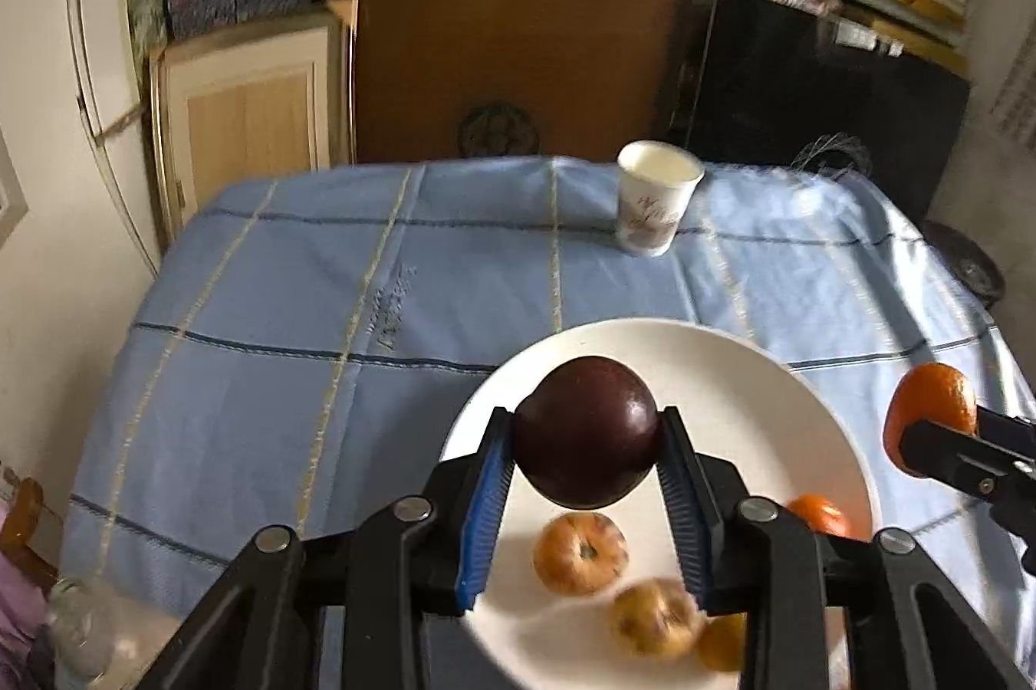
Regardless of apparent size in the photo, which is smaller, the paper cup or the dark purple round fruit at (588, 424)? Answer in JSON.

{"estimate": "dark purple round fruit"}

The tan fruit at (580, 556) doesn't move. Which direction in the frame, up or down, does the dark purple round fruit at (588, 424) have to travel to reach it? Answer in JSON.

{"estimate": "down"}

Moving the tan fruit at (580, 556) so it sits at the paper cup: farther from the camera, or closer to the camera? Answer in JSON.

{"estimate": "farther"}

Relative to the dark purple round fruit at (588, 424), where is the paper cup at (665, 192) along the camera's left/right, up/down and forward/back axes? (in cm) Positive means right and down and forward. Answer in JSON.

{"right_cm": 6.6, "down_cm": -11.9, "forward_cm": 26.7}

